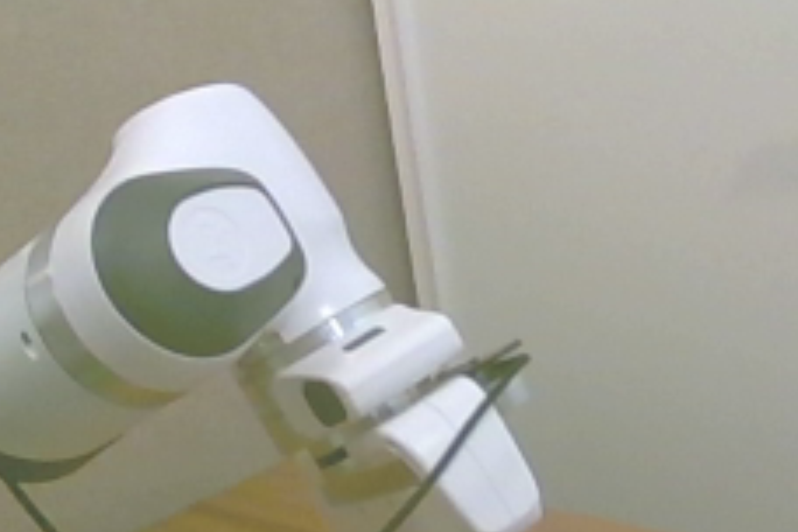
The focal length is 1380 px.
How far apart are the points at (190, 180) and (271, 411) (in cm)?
12.9
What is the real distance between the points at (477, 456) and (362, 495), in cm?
11.4
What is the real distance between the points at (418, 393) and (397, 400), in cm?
1.0
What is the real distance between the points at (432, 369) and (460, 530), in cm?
7.3
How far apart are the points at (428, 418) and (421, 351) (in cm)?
3.1
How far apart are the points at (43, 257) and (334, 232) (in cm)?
14.3
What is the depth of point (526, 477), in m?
0.611
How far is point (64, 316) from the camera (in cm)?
57.2
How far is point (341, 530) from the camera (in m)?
0.752
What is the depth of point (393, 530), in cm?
68.4
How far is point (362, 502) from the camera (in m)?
0.702
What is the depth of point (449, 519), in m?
0.618
